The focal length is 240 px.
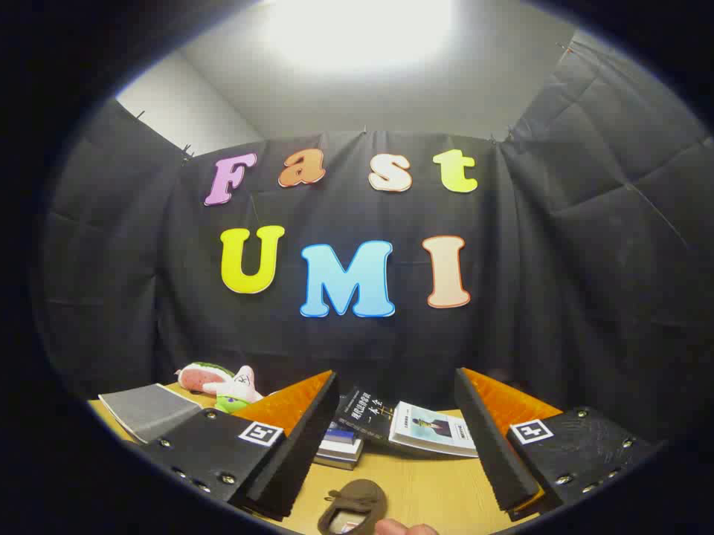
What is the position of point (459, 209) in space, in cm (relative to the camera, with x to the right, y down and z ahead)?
(42.2, -28.9, 93.9)

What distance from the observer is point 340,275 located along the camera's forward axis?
927 millimetres

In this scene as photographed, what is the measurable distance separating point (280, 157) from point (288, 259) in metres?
0.68

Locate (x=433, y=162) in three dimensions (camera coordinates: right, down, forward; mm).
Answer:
(342, -579, 1017)

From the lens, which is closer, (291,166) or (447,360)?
(447,360)

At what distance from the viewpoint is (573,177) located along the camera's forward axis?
0.54 metres

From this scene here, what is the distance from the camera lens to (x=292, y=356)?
873 millimetres

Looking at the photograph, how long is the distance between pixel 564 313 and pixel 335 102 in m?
2.96

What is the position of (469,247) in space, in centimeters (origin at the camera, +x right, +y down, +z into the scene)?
(44.4, -9.4, 89.4)

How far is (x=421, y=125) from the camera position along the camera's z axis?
7.122ft

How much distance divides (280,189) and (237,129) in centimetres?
220.9

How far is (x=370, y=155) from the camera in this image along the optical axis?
1.06 metres

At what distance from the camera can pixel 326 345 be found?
2.839 ft

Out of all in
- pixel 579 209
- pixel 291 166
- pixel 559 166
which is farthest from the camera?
pixel 291 166

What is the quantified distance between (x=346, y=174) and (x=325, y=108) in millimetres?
2041

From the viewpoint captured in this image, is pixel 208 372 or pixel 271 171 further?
pixel 271 171

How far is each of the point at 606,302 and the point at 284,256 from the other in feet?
3.81

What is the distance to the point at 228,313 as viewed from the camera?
3.108 feet

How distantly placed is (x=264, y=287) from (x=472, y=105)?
8.692 ft

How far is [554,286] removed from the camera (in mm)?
646

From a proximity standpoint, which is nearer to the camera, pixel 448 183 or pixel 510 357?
pixel 510 357

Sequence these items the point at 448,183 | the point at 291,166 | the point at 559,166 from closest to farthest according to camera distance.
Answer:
the point at 559,166, the point at 448,183, the point at 291,166

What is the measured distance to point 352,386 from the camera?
0.81 metres
